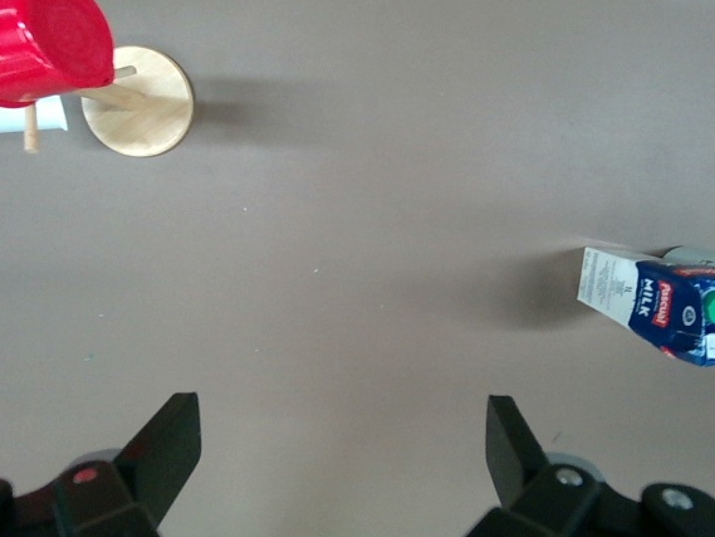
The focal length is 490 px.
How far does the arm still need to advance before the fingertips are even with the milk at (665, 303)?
approximately 31.0 centimeters
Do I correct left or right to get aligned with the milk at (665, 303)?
right
